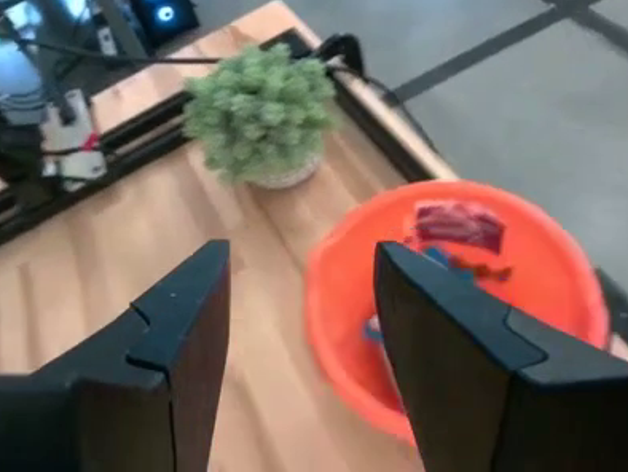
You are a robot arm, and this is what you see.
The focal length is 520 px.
Input: In the wrist camera's image, what's the vertical gap between the orange basket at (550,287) and the gripper's pointing direction? Roughly is fine.
Output: Should be 12 centimeters down.
Input: I need to line up with the fuzzy plant. How far sideways? Roughly is fine.
Output: It's 2 centimeters left.
Input: Forward gap along the gripper's pointing direction between gripper tips and the fuzzy plant? Roughly is fine.
Output: About 37 centimeters, forward only.
Input: Whether the orange basket is to the gripper's right.
Output: Yes.
